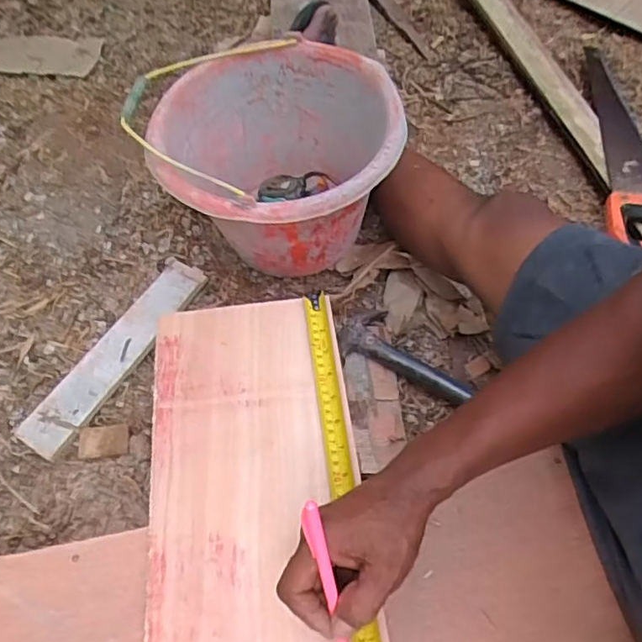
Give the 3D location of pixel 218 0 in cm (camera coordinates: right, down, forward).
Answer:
(-24.4, -76.7, 140.9)

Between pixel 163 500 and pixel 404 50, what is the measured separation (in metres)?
1.03

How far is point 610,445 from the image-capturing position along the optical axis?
470 millimetres

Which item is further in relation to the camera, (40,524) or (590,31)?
(590,31)

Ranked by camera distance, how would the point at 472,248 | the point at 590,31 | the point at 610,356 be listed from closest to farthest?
the point at 610,356, the point at 472,248, the point at 590,31

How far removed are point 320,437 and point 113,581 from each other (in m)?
0.21

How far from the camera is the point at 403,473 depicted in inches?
17.01

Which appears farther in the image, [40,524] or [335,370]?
[40,524]

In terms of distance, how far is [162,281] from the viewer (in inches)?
32.08

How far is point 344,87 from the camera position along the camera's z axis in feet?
2.63

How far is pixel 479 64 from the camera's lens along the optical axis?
1.11 meters

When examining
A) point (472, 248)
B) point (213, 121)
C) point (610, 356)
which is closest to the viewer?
point (610, 356)

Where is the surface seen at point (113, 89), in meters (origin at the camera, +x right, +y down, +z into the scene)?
(-0.404, -0.449, 1.142)

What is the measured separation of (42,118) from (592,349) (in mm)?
1054

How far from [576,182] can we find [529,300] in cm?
44.9

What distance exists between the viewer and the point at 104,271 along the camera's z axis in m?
0.86

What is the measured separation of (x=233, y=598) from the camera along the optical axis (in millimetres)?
466

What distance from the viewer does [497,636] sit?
18.06 inches

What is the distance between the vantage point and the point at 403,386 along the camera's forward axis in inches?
28.87

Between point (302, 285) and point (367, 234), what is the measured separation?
12.5 cm

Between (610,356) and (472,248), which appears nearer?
(610,356)

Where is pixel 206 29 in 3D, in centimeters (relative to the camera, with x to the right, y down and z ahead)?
(-25.4, -64.4, 130.3)

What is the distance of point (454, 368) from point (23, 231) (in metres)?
0.68
